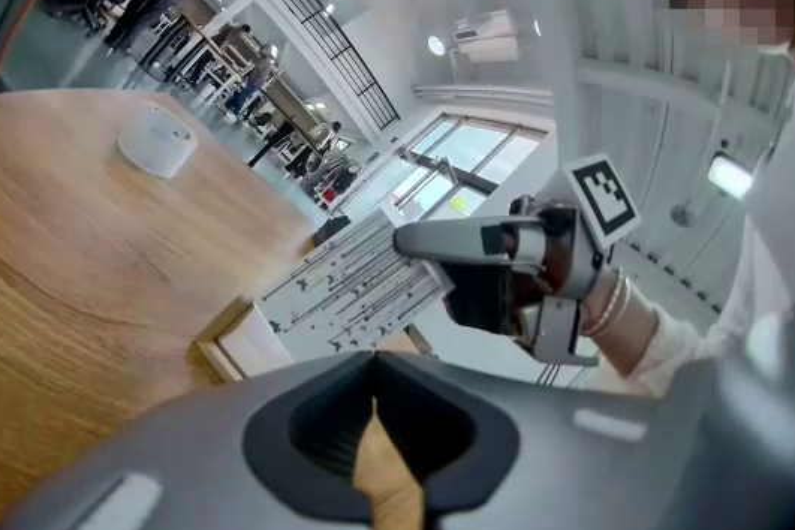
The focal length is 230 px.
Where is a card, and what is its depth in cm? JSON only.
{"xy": [351, 285], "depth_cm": 16.9}
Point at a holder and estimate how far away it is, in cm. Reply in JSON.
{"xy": [232, 339], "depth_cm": 15.2}
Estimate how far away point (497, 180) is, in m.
3.68
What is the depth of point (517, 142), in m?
3.88
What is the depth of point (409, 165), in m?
4.88
